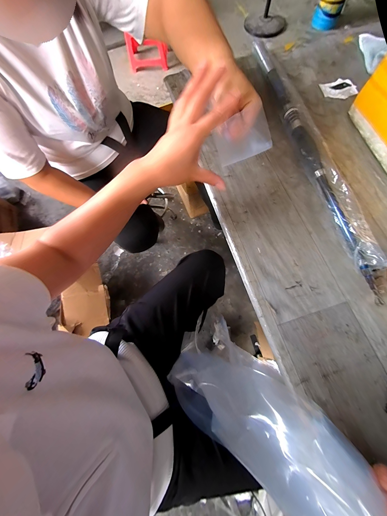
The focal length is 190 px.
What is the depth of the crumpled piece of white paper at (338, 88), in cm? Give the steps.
Opposite edges: (323, 95), (356, 85)
Real size ≈ 7.8 cm
Size in the image = √((356 - 323)² + (95 - 85)²) = 34 px
Depth = focal length · real size / size in the image = 190 · 7.8 / 34 = 43.6 cm
